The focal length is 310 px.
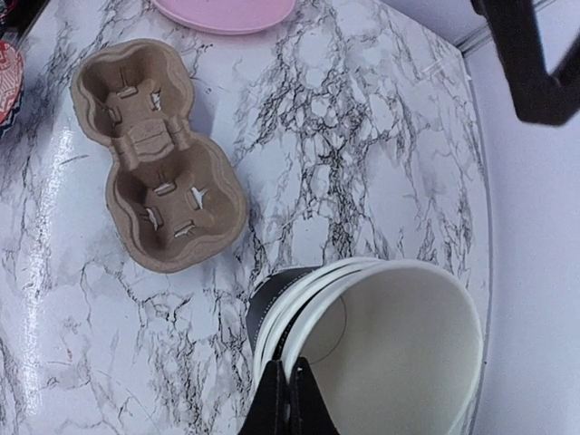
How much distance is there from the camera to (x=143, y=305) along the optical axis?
24.7 centimetres

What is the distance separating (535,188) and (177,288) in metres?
0.546

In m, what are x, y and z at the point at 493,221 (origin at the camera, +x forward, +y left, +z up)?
(0.473, -0.377, -0.011)

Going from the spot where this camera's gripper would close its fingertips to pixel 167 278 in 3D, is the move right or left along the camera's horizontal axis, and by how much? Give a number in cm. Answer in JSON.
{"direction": "left", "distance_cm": 10.3}

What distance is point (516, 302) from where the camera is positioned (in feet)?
1.320

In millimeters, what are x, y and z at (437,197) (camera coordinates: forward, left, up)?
(406, -219, 26)

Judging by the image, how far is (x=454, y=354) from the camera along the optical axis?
112 millimetres

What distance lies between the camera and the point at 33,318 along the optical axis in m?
0.204

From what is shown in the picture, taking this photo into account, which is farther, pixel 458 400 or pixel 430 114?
pixel 430 114

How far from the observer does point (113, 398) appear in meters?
0.218

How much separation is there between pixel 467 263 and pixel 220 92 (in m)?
0.410

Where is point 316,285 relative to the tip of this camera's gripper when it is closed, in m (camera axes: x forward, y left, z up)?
(0.019, -0.011, 0.026)

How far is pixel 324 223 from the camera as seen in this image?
328 mm

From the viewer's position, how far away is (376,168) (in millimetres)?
370

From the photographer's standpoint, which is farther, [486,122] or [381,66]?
[486,122]

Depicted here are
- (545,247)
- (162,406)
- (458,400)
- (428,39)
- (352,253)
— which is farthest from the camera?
(428,39)

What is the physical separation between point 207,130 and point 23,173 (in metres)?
0.190

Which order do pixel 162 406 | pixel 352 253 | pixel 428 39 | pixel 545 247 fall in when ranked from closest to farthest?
1. pixel 162 406
2. pixel 352 253
3. pixel 545 247
4. pixel 428 39

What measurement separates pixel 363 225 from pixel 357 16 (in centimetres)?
34.0

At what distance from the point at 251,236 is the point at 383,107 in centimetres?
25.9

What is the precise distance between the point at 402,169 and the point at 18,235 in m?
0.440

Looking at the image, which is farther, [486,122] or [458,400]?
[486,122]

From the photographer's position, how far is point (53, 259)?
8.73 inches

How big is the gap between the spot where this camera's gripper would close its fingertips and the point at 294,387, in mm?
20

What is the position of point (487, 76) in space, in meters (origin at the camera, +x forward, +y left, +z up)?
(0.514, -0.429, 0.291)

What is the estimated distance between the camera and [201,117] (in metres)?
0.297

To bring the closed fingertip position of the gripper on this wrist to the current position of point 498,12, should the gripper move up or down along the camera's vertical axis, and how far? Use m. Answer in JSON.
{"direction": "up", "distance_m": 0.094}
